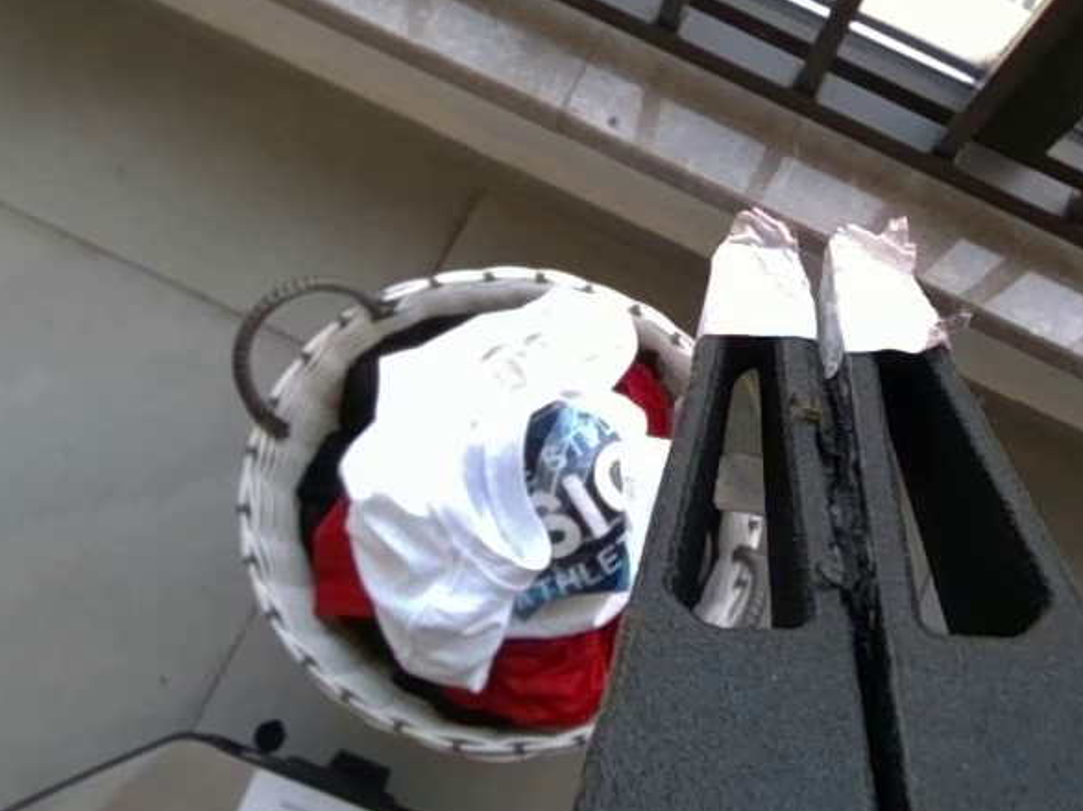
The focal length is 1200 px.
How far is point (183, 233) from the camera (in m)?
1.04
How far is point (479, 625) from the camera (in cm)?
70.4
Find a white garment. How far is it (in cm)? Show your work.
Location: (453, 547)
Endpoints: (455, 327), (557, 634)
Size in the image = √((557 − 455)² + (634 − 327)²) = 324 px
True size ≈ 20.1 cm
Distance from the camera = focal length × true size / size in the image = 1200 × 20.1 / 324 = 74.4 cm
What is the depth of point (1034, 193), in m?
0.86
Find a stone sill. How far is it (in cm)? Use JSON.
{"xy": [437, 39], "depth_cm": 87.4}
